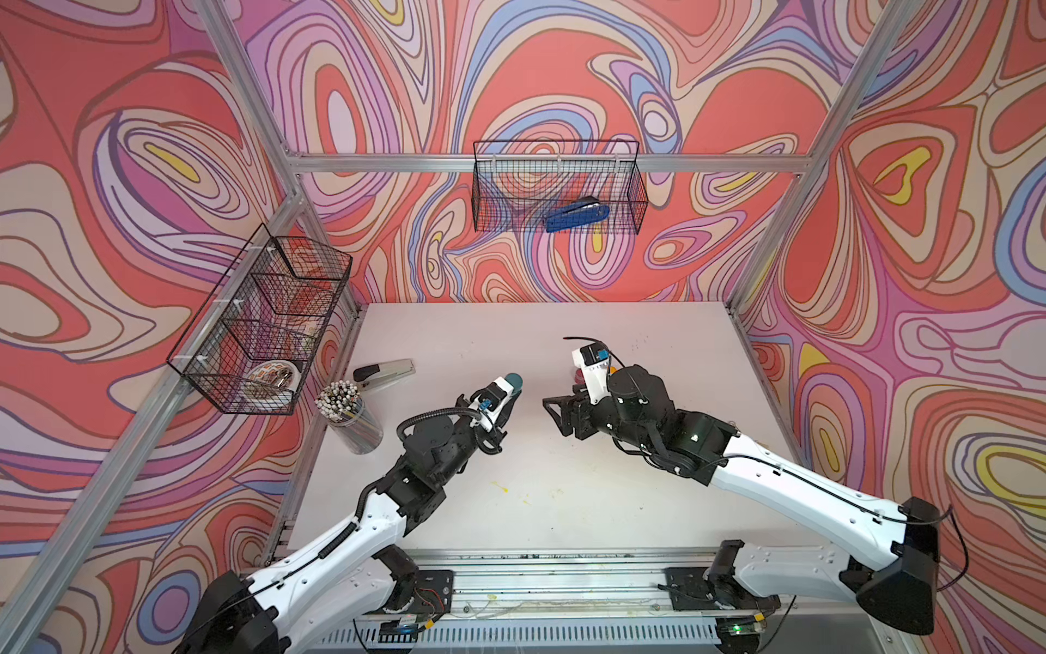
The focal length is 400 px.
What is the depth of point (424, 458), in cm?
54.0
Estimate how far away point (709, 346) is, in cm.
113.3
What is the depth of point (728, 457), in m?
0.488
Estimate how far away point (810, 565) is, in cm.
52.8
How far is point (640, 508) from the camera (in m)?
0.851
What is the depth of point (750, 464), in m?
0.474
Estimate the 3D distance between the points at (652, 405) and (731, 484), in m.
0.129
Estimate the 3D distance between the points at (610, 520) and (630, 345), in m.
0.484
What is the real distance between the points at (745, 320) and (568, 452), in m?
0.721
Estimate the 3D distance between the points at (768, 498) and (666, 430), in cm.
13.4
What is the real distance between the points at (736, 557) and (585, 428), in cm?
33.1
